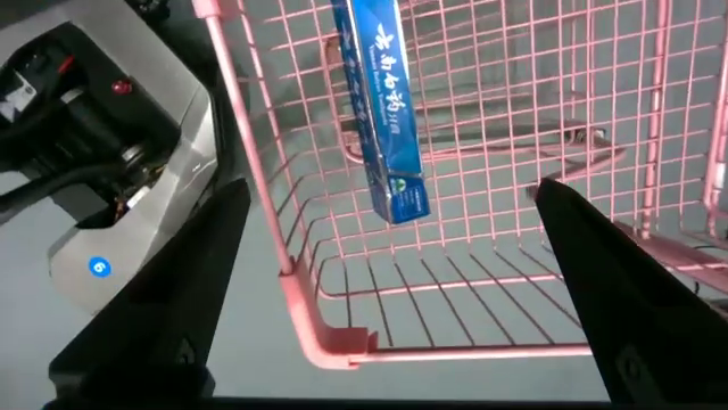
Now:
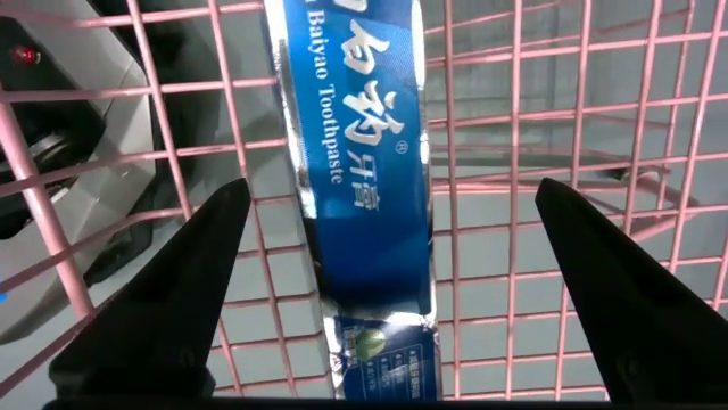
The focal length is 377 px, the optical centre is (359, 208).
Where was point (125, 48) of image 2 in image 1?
[193, 75]
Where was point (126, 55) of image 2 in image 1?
[194, 80]
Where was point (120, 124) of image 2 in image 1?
[192, 129]
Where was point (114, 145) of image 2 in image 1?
[188, 147]
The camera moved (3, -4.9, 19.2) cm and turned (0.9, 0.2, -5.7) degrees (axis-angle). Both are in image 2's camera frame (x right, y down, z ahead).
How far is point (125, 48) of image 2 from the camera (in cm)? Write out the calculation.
In image 1: (193, 75)
Lens distortion: small
Without the rotation = (193, 75) rotated by (-0.9, -0.2, 5.7) degrees = (206, 66)
Shift in x = 206 - 125 = 81 px
Pixels from centre = 206 - 359 = -153 px
Depth = (focal length * move right - pixels from centre * move ahead) / shift = (377 * 3 - (-153) * 19.2) / 81 = (1131 - (-2937.6)) / 81 = 4068.6 / 81 = 50.2 cm
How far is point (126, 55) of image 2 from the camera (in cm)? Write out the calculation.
In image 1: (194, 80)
Lens distortion: small
Without the rotation = (194, 80) rotated by (-0.9, -0.2, 5.7) degrees = (207, 71)
Shift in x = 207 - 126 = 81 px
Pixels from centre = 207 - 359 = -152 px
Depth = (focal length * move right - pixels from centre * move ahead) / shift = (377 * 3 - (-152) * 19.2) / 81 = (1131 - (-2918.4)) / 81 = 4049.4 / 81 = 50.0 cm
